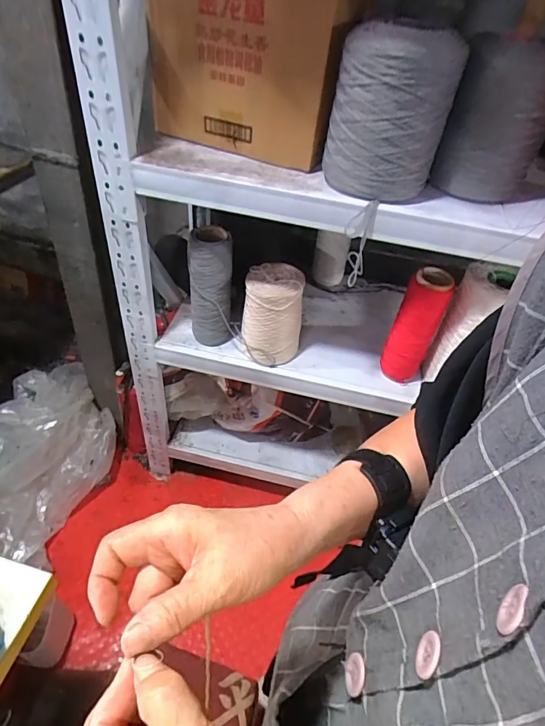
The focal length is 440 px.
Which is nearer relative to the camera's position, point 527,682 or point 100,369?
point 527,682

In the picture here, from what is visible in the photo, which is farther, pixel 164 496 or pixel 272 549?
pixel 164 496

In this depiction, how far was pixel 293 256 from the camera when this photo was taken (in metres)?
1.248

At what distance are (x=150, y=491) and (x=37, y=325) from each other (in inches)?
33.65

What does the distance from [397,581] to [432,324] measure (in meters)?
0.751

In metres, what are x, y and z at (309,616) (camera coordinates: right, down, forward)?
(0.039, 0.262, 0.454)

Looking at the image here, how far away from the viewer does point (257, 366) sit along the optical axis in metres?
1.073

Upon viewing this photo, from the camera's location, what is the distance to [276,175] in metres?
0.793

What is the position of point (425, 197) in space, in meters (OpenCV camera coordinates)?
(0.271, -0.294, 0.779)

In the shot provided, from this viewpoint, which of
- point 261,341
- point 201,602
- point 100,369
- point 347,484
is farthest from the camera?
point 100,369

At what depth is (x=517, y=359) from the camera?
0.271 metres

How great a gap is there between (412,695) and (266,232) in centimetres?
102.6

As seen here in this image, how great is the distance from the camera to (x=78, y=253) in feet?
3.666

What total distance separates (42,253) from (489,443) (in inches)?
72.43

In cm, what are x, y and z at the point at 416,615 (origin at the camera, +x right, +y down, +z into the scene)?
(8.7, 15.2, 26.5)

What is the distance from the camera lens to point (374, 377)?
1.092m

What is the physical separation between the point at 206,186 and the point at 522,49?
20.85 inches

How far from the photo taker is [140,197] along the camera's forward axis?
834 millimetres

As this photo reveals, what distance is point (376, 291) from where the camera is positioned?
4.483 ft

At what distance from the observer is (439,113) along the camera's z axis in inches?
26.56

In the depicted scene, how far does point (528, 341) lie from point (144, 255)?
821 mm

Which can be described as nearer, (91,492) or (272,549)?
(272,549)

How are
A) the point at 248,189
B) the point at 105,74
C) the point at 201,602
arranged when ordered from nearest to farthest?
1. the point at 201,602
2. the point at 105,74
3. the point at 248,189
